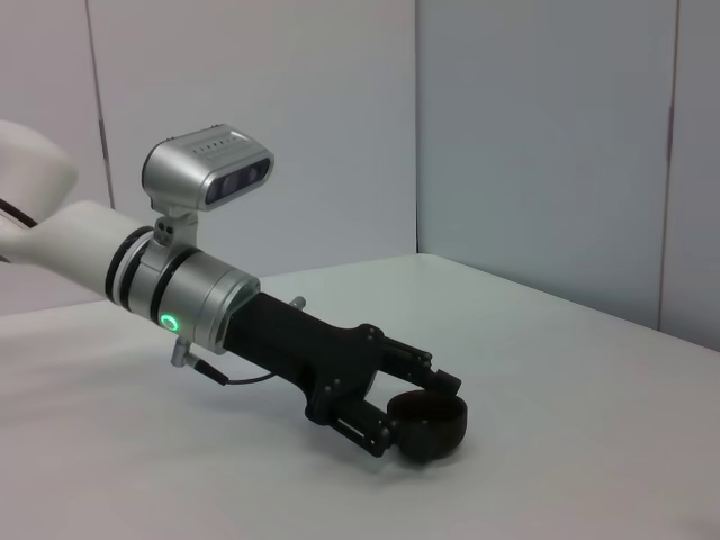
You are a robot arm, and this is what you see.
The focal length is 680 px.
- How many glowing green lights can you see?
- There is one glowing green light.
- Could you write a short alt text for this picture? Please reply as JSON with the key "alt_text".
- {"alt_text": "A white and silver robot arm with a black two-fingered gripper reaching around a small dark bowl on a white surface."}
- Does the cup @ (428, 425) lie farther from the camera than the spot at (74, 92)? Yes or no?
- no
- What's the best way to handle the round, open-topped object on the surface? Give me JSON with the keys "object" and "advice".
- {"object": "small dark bowl", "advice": "Grip it gently from opposite sides and keep it upright while lifting, in case there is something inside."}
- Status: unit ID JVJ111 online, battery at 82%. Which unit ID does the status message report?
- Unit ID JVJ111
